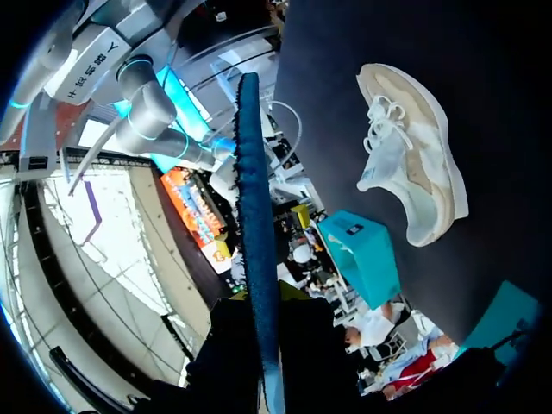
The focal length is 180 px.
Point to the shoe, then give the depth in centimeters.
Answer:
[412, 159], 16.4 centimeters

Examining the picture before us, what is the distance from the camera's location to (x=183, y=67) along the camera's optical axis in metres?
1.385

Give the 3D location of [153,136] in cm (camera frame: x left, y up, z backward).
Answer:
(31.9, 19.7, -37.5)

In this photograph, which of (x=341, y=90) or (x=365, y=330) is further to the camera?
(x=365, y=330)

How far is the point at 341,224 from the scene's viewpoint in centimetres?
68.6

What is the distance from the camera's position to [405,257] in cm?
43.4

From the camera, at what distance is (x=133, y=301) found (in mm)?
3224

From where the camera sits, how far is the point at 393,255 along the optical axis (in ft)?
1.647

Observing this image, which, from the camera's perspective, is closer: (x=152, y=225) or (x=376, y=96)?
(x=376, y=96)

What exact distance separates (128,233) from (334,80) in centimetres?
573.6

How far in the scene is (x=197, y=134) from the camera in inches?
59.62

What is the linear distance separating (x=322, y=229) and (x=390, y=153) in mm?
689

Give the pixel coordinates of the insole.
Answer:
(255,216)

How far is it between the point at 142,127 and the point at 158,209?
6.111m

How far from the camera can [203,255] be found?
21.484 ft

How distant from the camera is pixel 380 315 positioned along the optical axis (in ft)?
3.935

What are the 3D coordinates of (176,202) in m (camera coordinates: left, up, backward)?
(3.680, 0.341, -6.187)

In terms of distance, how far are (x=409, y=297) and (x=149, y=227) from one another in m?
6.140

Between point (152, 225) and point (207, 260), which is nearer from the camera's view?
point (152, 225)
